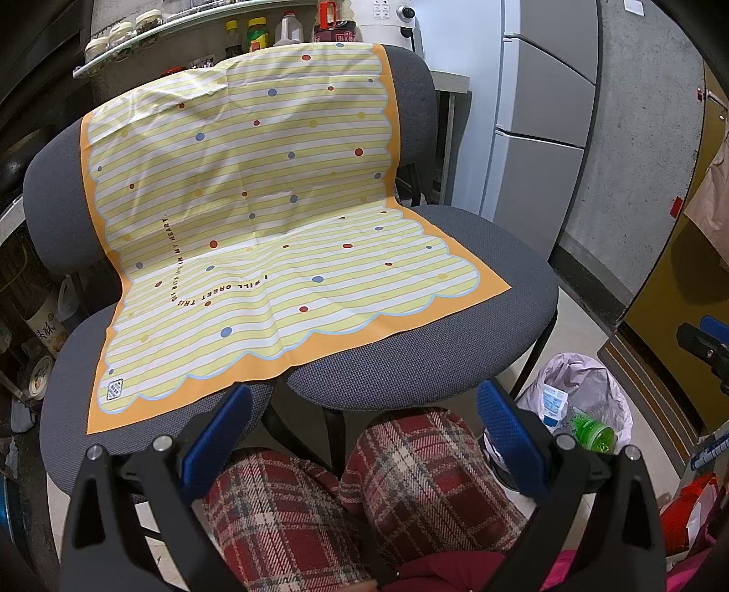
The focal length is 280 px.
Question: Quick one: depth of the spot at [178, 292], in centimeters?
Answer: about 36.9 cm

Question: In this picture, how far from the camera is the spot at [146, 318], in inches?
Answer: about 13.1 in

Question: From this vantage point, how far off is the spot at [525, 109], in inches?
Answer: about 18.7 in

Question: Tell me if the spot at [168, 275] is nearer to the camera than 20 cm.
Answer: no

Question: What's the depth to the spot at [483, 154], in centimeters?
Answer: about 62.6 cm

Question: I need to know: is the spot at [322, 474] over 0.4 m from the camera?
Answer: no

